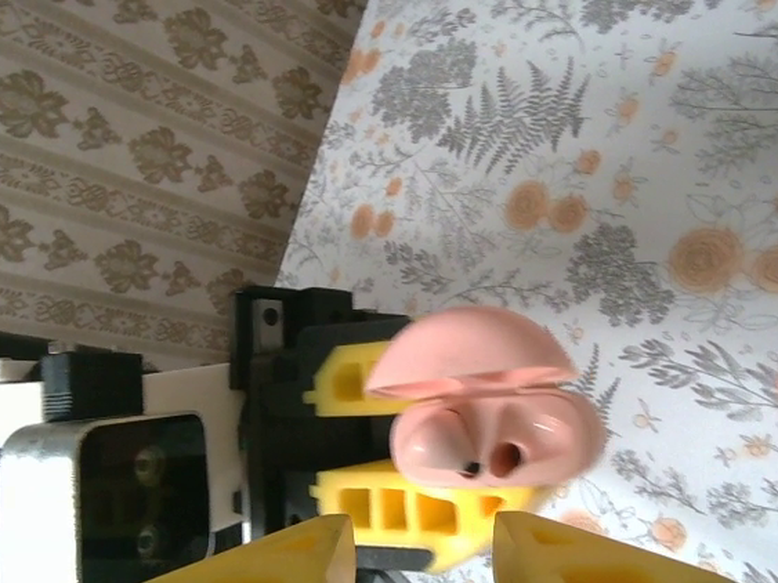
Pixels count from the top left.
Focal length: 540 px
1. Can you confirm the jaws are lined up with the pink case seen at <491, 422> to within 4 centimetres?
yes
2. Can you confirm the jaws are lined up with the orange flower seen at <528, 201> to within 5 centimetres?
no
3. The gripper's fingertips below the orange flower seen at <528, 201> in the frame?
Yes.
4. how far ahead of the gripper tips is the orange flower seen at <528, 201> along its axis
35.9 centimetres.
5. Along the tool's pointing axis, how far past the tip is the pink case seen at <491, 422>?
It's 3.3 centimetres.
